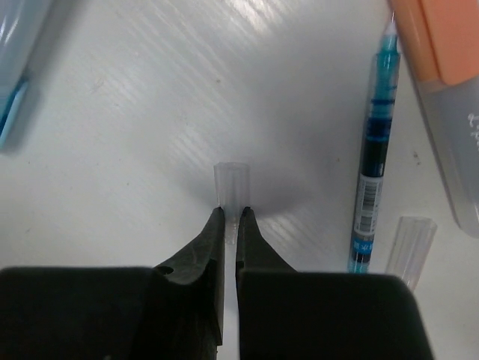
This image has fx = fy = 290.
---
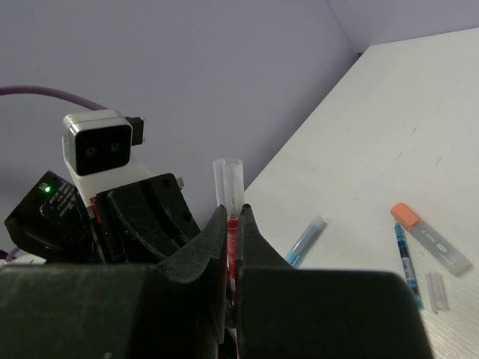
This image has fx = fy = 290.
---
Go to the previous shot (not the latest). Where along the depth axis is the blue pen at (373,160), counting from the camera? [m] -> 0.125 meters.
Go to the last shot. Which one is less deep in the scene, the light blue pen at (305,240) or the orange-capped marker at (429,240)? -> The orange-capped marker.
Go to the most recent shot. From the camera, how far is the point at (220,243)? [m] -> 0.099 meters.
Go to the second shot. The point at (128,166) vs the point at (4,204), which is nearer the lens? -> The point at (128,166).
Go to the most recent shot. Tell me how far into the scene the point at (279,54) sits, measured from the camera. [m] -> 0.738 meters.
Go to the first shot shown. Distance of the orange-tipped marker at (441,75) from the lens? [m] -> 0.102 meters.
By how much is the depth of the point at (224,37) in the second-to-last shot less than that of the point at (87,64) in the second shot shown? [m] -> 0.446 meters.
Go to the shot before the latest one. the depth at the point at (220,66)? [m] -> 0.124 meters.
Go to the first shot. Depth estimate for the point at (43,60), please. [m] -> 0.129 meters.
